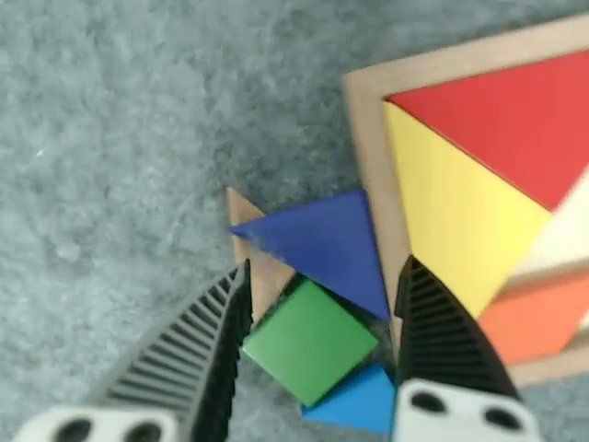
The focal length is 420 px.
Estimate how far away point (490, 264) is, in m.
0.145
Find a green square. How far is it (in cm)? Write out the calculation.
Pixel: (309, 341)
Edge pixels: (275, 378), (343, 309)
Size in pixels = sqrt((343 - 275)^2 + (378 - 309)^2) = 97 px
True size: about 3.5 cm
Depth = focal length * true size / size in pixels = 420 * 3.5 / 97 = 15.2 cm
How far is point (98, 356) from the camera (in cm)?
15.9
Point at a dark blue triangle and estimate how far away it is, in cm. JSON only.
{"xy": [323, 244], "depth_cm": 14.0}
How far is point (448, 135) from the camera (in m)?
0.137
